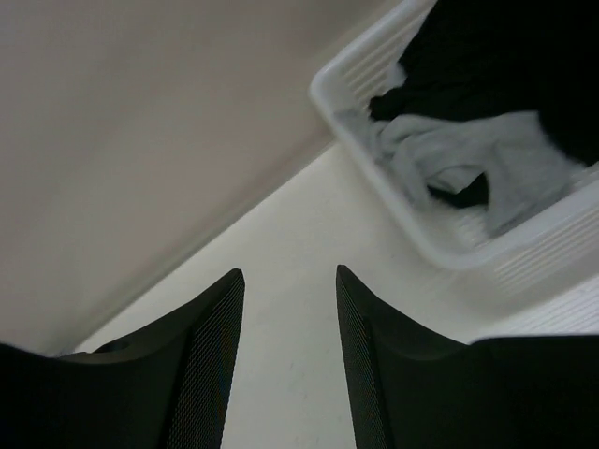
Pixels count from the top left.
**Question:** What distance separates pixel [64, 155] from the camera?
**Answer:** Roughly 47.1 centimeters

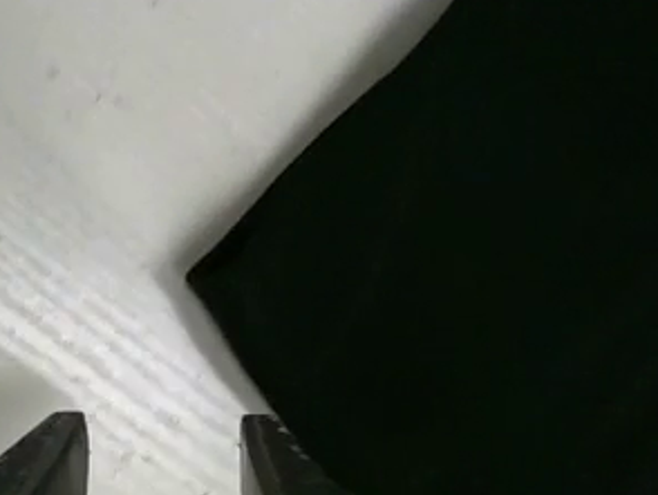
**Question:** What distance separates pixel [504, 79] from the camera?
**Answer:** Roughly 25.8 centimeters

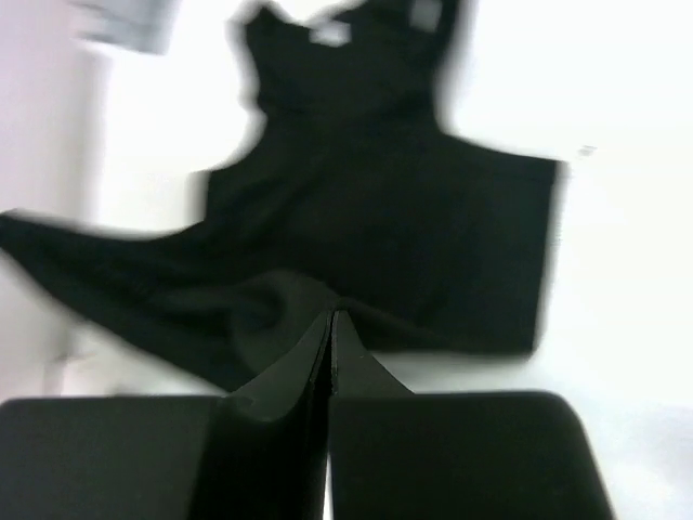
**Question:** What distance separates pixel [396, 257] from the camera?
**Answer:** Roughly 33.5 centimeters

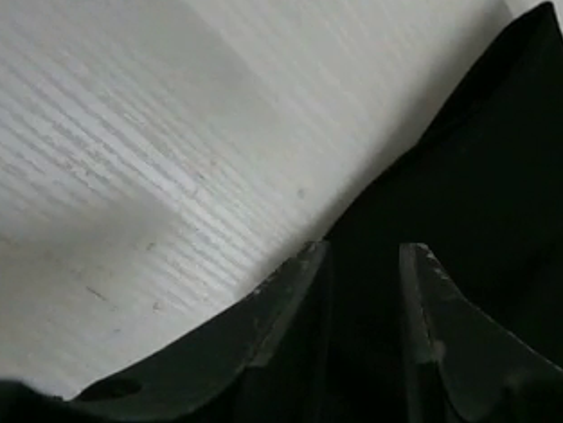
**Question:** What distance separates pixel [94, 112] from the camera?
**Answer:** Roughly 16.2 centimeters

